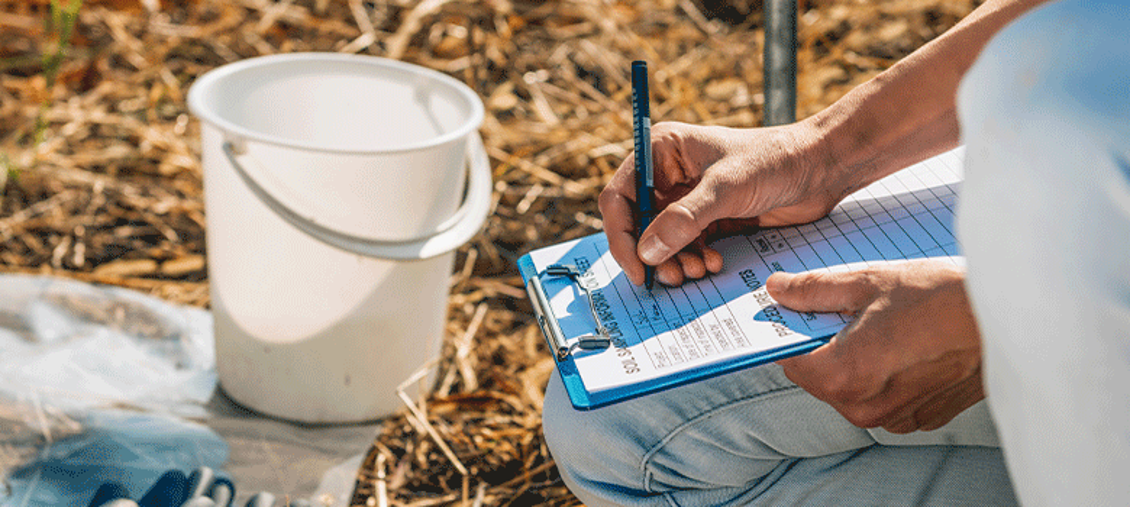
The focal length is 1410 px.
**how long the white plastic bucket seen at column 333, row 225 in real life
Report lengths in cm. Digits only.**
30.4

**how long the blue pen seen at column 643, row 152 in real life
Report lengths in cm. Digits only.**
13.9

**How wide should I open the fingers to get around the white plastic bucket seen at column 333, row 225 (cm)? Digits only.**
21.7

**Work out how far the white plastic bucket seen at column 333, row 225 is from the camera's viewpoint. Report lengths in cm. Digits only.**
111.2

